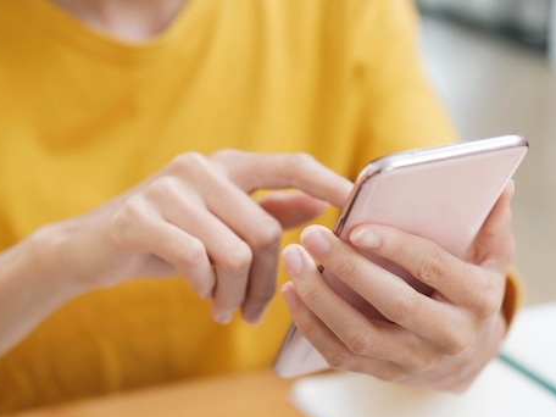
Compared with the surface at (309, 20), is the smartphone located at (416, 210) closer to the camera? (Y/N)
Y.
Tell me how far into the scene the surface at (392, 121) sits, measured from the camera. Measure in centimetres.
83
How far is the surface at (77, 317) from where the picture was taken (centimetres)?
80
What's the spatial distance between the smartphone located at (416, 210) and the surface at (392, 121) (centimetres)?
26
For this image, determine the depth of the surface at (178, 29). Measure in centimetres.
81
